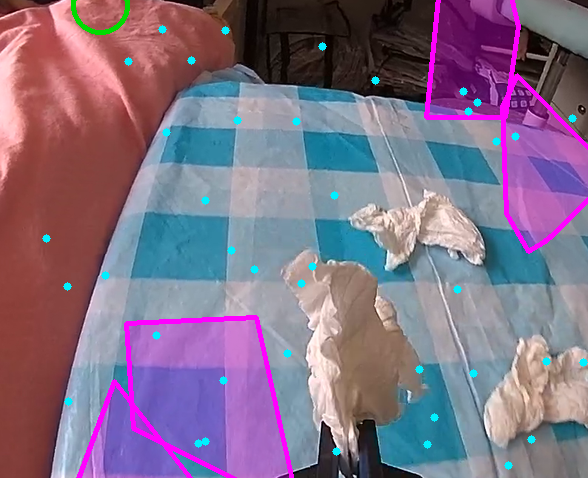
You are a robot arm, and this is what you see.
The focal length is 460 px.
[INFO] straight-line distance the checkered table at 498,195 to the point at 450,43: 126.0 centimetres.
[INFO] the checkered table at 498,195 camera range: 35.2 centimetres.
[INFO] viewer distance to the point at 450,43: 138.5 centimetres.
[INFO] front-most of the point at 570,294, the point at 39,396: The point at 39,396.
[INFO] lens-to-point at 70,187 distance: 28.5 centimetres.
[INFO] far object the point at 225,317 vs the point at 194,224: The point at 194,224.
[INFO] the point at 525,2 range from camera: 62.2 centimetres.
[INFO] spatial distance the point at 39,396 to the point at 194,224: 14.3 centimetres.
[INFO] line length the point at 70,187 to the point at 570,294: 35.2 centimetres.
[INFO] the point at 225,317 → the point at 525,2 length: 72.1 centimetres.
